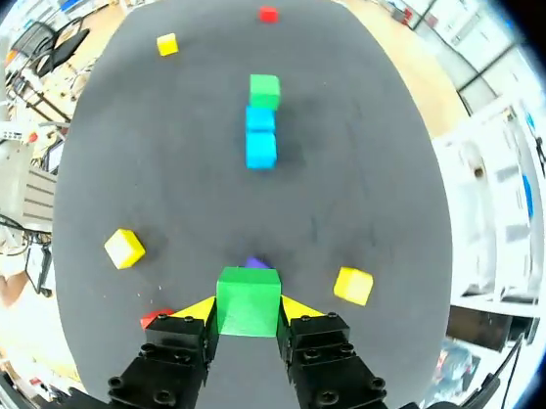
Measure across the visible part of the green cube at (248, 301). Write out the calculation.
True span: about 3.1 cm
Edges: (215, 300), (279, 303)
Apparent span = sqrt((279 - 215)^2 + (303 - 300)^2) = 64 px
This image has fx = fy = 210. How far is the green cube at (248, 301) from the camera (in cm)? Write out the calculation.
Distance = focal length * true span / apparent span = 210 * 3.1 / 64 = 10.2 cm
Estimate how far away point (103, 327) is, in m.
0.199
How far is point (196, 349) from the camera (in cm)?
6.4
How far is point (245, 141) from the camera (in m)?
0.239
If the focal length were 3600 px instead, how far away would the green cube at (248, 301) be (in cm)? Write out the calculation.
Distance = focal length * true span / apparent span = 3600 * 3.1 / 64 = 174.4 cm
